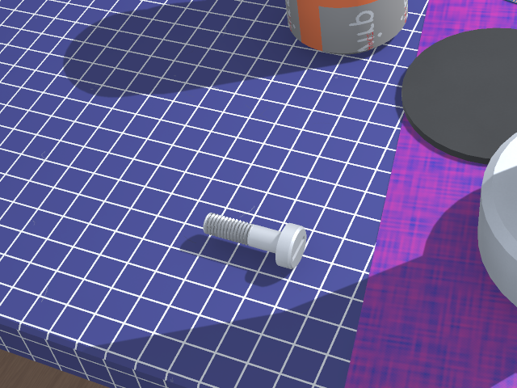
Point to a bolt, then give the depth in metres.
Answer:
(261,238), 0.403 metres

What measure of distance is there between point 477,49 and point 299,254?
0.156 metres

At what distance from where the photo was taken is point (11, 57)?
52.8 centimetres

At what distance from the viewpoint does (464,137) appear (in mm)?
440

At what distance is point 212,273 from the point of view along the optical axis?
0.410m

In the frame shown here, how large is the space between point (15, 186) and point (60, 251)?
2.05 inches

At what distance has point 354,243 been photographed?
16.22 inches

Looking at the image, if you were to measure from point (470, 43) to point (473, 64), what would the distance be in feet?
0.054

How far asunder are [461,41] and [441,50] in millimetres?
12

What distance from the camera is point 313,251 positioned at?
0.412 m

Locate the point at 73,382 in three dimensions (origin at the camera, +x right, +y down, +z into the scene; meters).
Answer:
(-0.230, 0.235, 1.175)

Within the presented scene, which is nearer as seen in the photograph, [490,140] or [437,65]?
[490,140]

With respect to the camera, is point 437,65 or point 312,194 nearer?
point 312,194

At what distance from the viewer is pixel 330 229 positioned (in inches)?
16.48

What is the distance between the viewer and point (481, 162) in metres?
0.433

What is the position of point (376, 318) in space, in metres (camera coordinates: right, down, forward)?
(0.048, 0.051, 0.385)

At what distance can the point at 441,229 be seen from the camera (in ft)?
1.349

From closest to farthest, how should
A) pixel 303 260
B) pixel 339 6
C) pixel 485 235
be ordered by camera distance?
pixel 485 235 < pixel 303 260 < pixel 339 6
